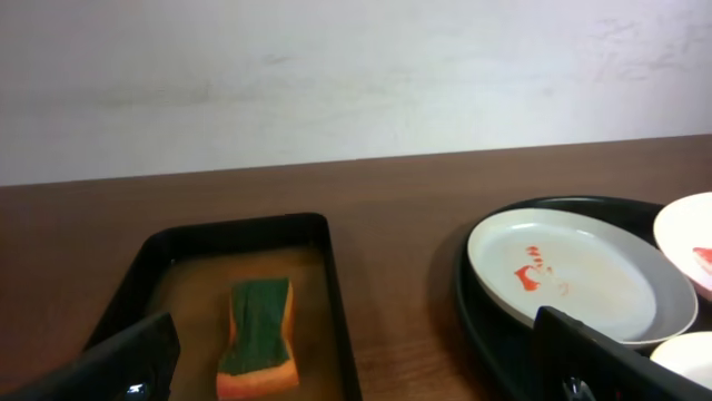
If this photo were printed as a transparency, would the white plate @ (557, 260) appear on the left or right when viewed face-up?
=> right
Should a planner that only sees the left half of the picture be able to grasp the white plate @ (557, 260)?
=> no
